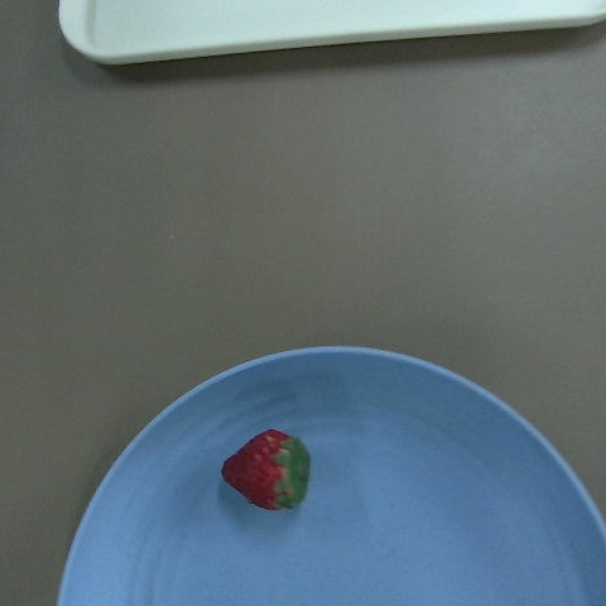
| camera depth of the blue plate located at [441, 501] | 25.0 centimetres. |
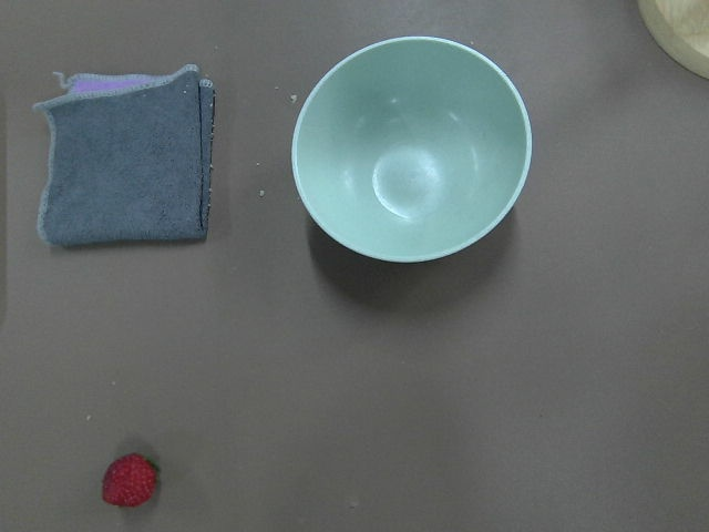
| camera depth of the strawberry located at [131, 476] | 31.5 centimetres. |
